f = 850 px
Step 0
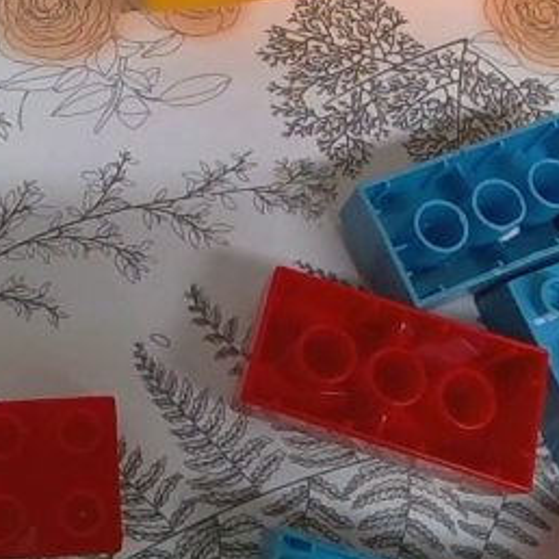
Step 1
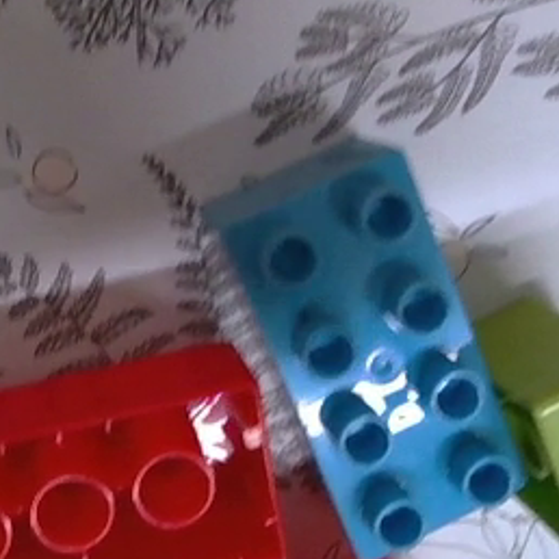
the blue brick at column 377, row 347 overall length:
2.6 in
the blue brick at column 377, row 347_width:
1.2 in
